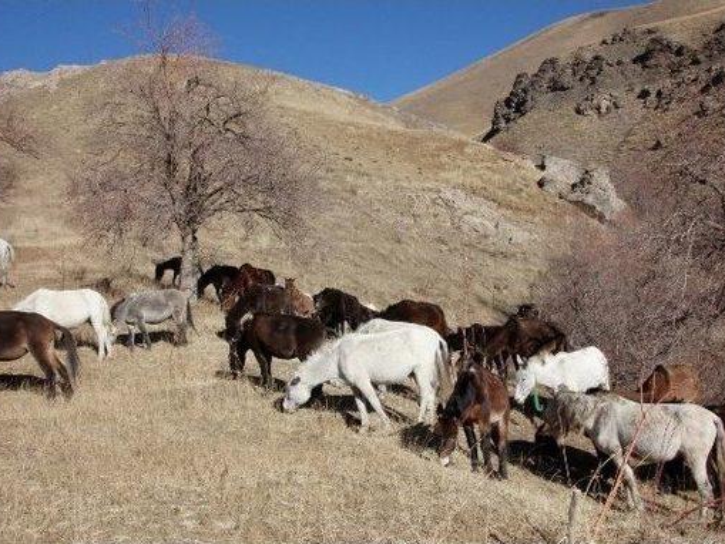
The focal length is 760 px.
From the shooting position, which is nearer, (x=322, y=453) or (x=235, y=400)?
(x=322, y=453)

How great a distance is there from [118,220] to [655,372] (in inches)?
580

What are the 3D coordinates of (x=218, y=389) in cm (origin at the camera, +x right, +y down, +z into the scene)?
(-261, 213, 1381)

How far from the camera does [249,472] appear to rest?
9267 mm

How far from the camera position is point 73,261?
93.2 feet

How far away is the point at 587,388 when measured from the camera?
49.7 feet

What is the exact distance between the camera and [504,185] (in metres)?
52.0

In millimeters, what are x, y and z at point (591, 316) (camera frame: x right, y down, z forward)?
(7210, 1411, 24191)

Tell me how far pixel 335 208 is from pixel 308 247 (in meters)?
14.5

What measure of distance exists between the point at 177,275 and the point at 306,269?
24.9ft

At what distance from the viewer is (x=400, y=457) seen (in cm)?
1041

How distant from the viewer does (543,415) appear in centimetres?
1223

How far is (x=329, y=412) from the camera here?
12936 millimetres

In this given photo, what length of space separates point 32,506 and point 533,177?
168 ft

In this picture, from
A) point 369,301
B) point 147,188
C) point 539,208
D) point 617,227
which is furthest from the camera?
point 539,208

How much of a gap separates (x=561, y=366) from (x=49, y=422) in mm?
9263

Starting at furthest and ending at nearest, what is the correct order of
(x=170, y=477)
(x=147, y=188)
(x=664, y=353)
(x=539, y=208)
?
(x=539, y=208)
(x=147, y=188)
(x=664, y=353)
(x=170, y=477)

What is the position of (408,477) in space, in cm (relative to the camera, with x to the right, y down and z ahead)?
(57, 256, 950)

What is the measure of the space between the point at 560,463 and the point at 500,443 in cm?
207

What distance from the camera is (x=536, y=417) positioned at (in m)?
15.0

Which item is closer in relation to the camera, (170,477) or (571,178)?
(170,477)

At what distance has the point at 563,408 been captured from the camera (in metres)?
11.6

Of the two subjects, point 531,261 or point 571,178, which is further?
point 571,178
